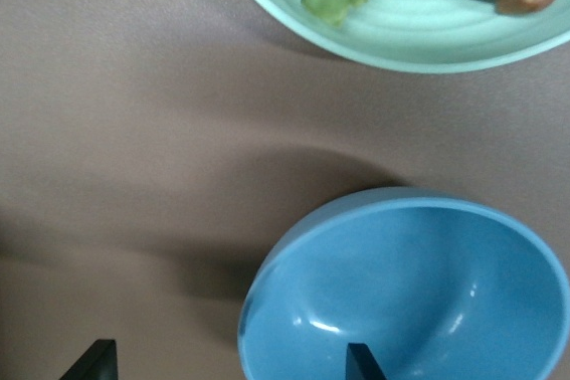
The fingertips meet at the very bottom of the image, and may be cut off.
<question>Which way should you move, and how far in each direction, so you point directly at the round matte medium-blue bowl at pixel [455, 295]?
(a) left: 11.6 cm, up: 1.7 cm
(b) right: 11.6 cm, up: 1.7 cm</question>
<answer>b</answer>
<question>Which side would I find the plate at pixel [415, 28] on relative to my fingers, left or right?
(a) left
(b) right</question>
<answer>b</answer>
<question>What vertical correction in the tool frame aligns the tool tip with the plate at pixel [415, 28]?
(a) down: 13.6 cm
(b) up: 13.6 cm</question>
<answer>b</answer>
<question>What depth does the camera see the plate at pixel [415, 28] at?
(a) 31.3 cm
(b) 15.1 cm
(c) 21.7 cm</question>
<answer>b</answer>
